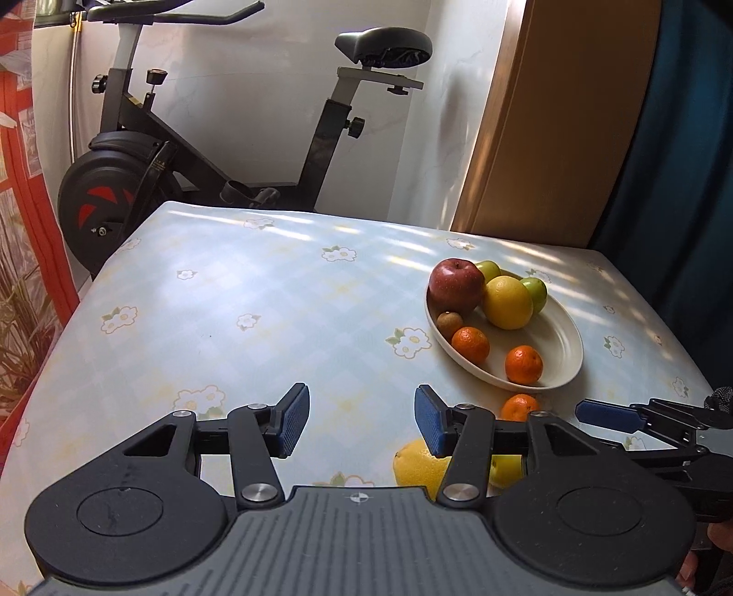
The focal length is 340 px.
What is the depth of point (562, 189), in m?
0.538
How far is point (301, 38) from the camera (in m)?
0.768
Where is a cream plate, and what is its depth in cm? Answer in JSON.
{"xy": [550, 332], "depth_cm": 37.3}
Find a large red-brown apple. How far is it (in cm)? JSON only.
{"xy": [456, 282], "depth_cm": 32.9}
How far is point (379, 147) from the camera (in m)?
1.039
